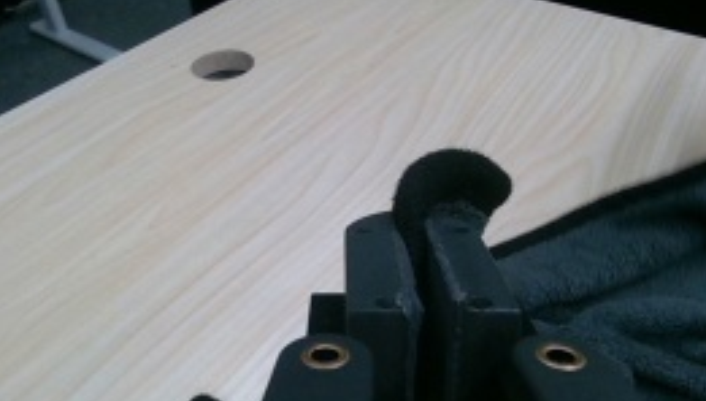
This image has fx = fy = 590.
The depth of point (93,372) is 10 inches.
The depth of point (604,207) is 12 inches.
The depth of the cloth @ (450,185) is 6 inches.
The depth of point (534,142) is 15 inches.
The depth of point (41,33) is 77 inches.
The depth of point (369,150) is 15 inches.
